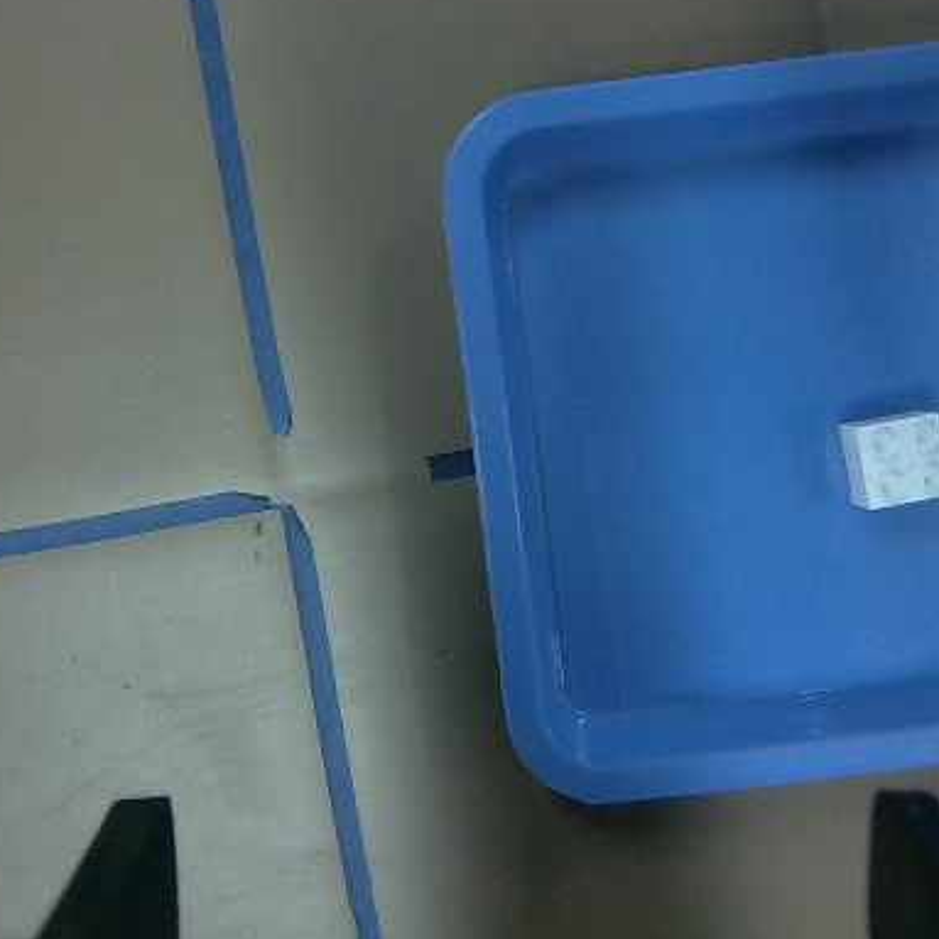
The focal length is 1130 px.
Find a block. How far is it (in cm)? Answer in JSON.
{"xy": [893, 454], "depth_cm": 42.9}
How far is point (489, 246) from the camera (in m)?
0.42
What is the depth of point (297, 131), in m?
0.45
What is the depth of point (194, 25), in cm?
44.6
